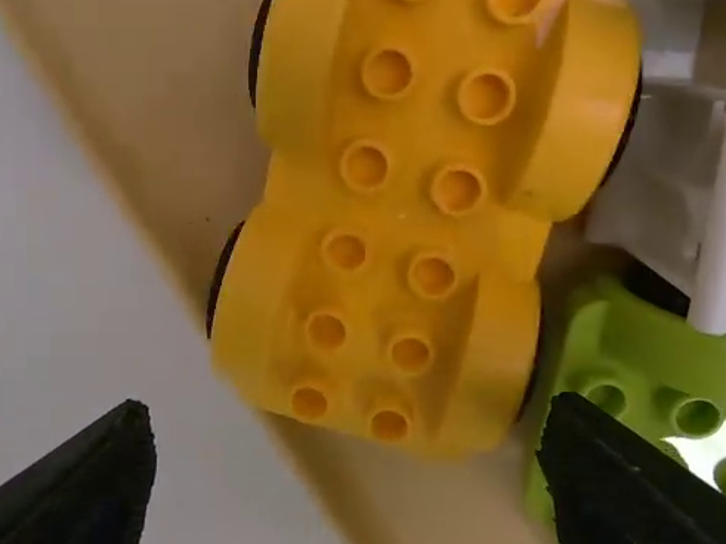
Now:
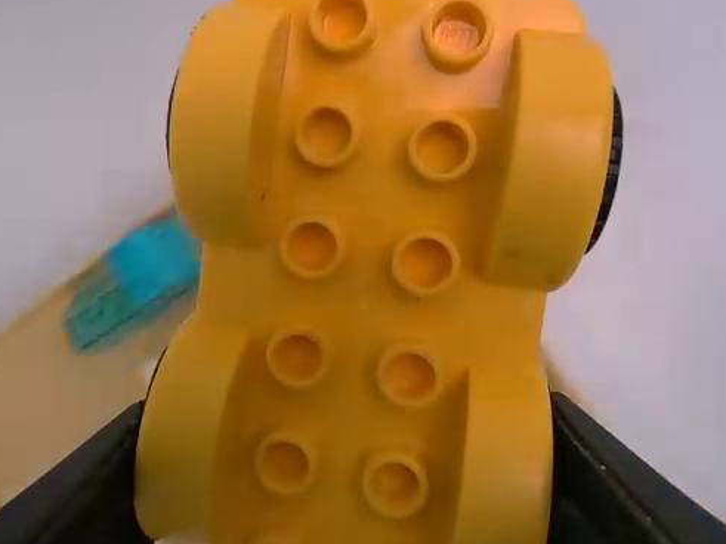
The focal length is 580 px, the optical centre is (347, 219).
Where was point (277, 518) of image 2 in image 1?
moved
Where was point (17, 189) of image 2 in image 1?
out of view
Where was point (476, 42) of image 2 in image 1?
moved
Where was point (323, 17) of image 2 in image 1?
moved
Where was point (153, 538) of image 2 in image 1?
on the gripper
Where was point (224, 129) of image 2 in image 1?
moved
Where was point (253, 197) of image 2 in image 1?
moved
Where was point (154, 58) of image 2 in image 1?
out of view
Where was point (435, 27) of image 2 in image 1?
moved
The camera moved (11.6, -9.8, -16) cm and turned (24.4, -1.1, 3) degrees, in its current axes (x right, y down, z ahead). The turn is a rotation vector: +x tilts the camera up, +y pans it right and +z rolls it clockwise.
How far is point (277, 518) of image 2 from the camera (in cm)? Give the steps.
Same point in image 1: it moved, so can't triangulate
Depth ≈ 7.5 cm
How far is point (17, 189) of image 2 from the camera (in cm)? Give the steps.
Same point in image 1: out of view, so can't triangulate
Depth ≈ 31.4 cm
